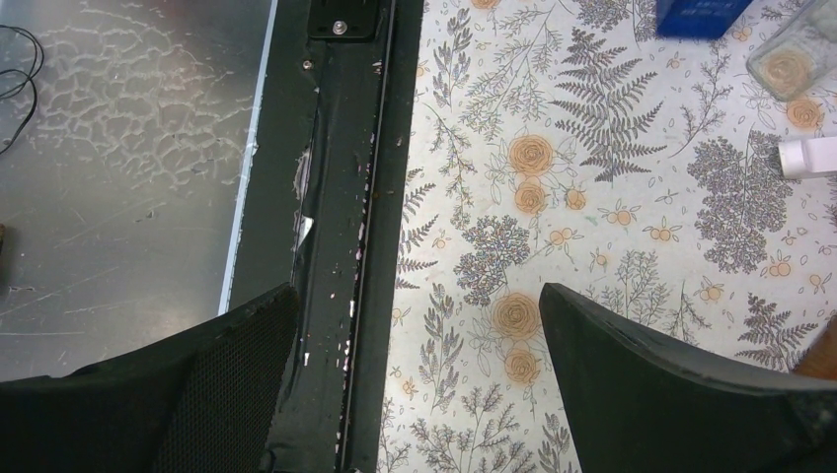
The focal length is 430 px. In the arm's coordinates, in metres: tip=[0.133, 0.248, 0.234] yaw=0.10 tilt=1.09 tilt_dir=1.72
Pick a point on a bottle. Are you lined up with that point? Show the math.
Bottle: pixel (795, 58)
Where the gripper would land, going straight down: (452, 317)
Offset right in the image ~ 0.313 m
Offset up in the image ~ 0.225 m
Image right, in the arm's axes = (cos(yaw), sin(yaw)) = (cos(0.10), sin(0.10)) = (0.995, 0.100)
Image up, in the arm's axes = (-sin(yaw), cos(yaw)) = (-0.100, 0.995)
Move = offset right * image right + offset up * image up = 0.313 * (0.995, 0.100) + 0.225 * (-0.100, 0.995) = (0.289, 0.255) m
New position = tip + move = (0.133, 0.248) + (0.289, 0.255) = (0.422, 0.503) m
Length of the move = sqrt(0.289**2 + 0.255**2) = 0.385 m
Lined up (within 0.02 m)? 0.385 >= 0.02, so no
